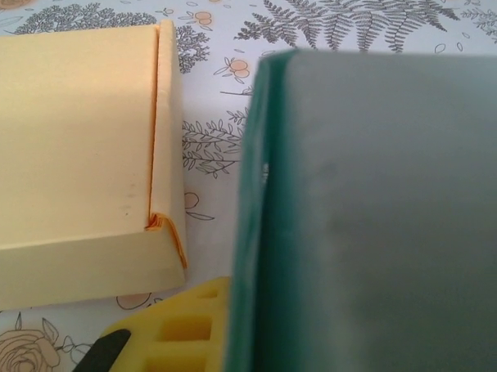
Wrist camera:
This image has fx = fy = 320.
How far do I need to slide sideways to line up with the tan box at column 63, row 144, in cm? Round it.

6 centimeters to the left, more or less.

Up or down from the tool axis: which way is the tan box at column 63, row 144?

It's up in the gripper's frame.

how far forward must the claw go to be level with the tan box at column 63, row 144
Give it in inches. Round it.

Something like 1 inch.

